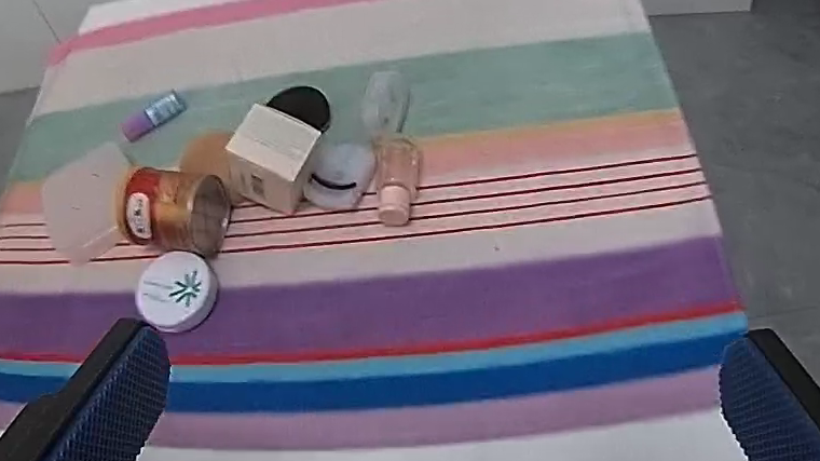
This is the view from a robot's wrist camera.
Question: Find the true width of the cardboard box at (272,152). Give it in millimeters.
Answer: 58 mm.

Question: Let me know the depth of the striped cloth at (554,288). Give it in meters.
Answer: 0.396 m.

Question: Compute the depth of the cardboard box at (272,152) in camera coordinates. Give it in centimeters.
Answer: 42.2 cm.

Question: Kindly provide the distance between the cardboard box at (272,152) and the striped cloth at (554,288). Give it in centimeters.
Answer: 19.8 cm.

